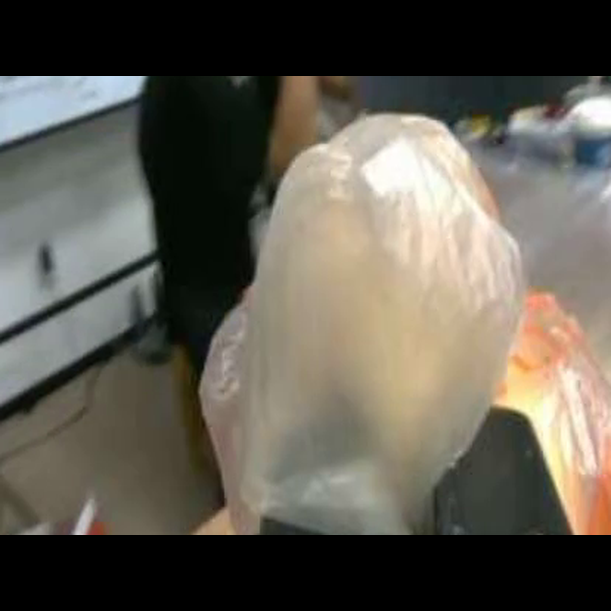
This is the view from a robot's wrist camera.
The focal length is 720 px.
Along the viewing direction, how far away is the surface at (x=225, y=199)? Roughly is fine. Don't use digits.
six feet
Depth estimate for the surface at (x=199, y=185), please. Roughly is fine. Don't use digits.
six feet
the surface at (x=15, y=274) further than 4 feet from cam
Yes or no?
yes
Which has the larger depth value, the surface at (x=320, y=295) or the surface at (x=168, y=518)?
the surface at (x=168, y=518)
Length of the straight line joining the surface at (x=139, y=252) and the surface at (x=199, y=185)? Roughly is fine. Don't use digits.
four feet
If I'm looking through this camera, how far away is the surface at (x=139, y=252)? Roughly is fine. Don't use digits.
ten feet
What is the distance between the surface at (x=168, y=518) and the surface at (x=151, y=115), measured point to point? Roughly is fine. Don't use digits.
three feet
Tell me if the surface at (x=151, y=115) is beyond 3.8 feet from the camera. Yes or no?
yes
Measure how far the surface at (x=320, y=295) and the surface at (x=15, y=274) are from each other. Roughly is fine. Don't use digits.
nine feet
